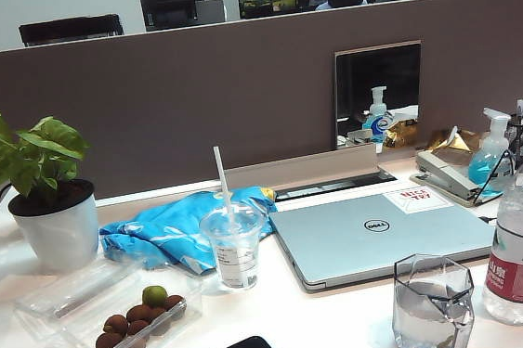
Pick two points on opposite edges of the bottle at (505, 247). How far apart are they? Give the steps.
Actual size ~ 16.7 cm
Edge pixels: (505, 188), (505, 322)
Size in the image = 322 - 188 = 134 px
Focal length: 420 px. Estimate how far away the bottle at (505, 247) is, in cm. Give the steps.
Distance = focal length * actual size / size in the image = 420 * 16.7 / 134 = 52.3 cm
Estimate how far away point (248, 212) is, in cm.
61.3
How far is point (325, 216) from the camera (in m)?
0.764
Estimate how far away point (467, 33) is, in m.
0.929
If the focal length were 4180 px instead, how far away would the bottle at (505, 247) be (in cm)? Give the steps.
Distance = focal length * actual size / size in the image = 4180 * 16.7 / 134 = 520.9 cm
